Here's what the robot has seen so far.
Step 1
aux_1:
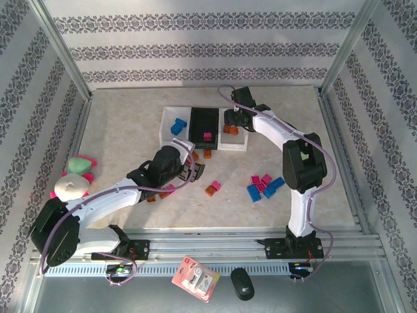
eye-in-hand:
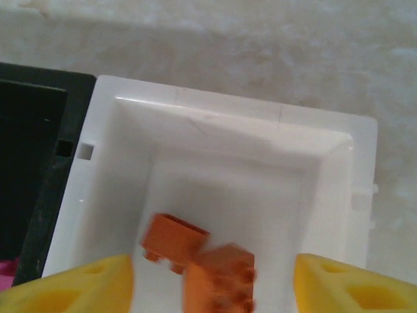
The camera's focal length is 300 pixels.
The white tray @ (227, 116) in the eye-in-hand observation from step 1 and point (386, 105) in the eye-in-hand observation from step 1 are 13.5 cm apart.
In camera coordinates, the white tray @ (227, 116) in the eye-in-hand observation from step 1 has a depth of 12.6 cm.
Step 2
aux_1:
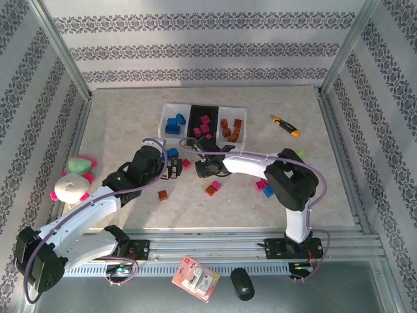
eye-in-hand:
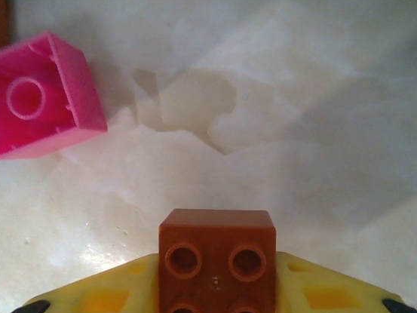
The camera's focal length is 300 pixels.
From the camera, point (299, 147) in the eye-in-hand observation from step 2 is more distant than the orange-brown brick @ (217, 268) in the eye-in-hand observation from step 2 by 2.0 cm.
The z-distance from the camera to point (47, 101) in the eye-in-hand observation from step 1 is 14.9 cm.
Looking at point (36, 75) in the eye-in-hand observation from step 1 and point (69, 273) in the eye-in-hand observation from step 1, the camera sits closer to point (69, 273) in the eye-in-hand observation from step 1.
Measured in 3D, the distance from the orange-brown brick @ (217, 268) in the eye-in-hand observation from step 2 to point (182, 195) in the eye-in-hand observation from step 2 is 3.4 cm.
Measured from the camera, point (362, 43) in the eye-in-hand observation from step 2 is 10.1 cm away.
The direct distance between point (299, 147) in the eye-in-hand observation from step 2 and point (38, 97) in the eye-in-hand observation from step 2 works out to 9.1 cm.
